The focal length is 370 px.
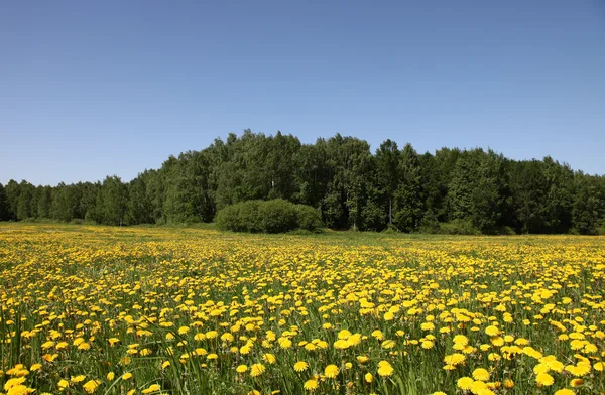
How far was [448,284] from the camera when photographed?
6.27 m

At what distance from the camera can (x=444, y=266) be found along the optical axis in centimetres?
892

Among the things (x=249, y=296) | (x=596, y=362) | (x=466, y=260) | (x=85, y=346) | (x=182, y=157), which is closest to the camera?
(x=596, y=362)

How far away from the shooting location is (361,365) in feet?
8.52

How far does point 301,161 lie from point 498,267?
52.7 metres

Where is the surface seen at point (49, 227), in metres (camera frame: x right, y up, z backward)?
(-31.40, -3.70, -46.38)

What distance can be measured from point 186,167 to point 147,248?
55.5m

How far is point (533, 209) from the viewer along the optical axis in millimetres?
61156

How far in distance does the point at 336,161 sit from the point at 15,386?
6216cm

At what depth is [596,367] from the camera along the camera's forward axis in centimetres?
225

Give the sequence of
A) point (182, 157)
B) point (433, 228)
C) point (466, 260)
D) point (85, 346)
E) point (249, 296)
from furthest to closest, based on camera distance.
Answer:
point (182, 157)
point (433, 228)
point (466, 260)
point (249, 296)
point (85, 346)

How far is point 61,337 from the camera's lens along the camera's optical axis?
3.99 m

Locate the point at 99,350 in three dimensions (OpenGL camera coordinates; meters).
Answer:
(-1.94, -1.46, -3.56)

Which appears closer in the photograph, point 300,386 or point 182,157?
point 300,386

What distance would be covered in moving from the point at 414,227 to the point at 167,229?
36.7 metres

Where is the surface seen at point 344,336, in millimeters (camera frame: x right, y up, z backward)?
(337, -1118, -3008)

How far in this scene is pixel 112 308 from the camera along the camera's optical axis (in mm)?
5504

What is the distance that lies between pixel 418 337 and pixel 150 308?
11.8 ft

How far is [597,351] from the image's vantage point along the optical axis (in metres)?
2.71

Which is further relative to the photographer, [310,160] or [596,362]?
[310,160]

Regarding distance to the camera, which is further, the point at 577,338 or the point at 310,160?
the point at 310,160

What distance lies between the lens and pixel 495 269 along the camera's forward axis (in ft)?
26.3

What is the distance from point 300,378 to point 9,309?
4432mm
